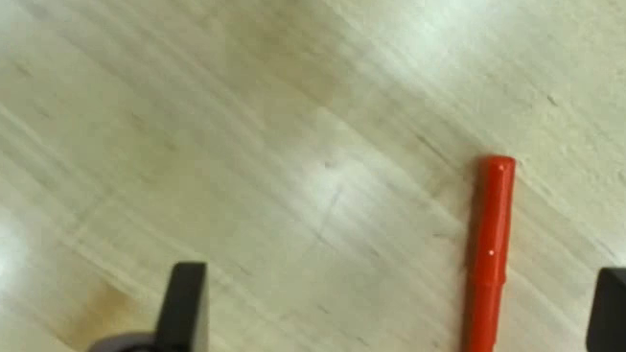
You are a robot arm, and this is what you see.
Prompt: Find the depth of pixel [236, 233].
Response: Roughly 213 millimetres.

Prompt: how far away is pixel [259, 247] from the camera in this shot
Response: Roughly 215 millimetres.

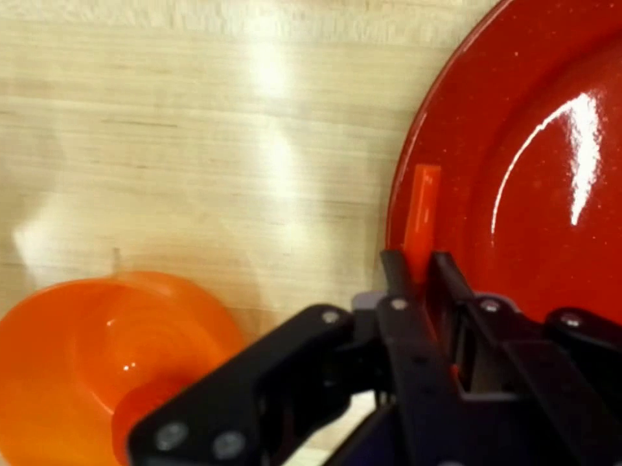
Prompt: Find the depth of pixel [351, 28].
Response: Roughly 208 millimetres.

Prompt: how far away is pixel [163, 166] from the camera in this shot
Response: Roughly 232 millimetres.

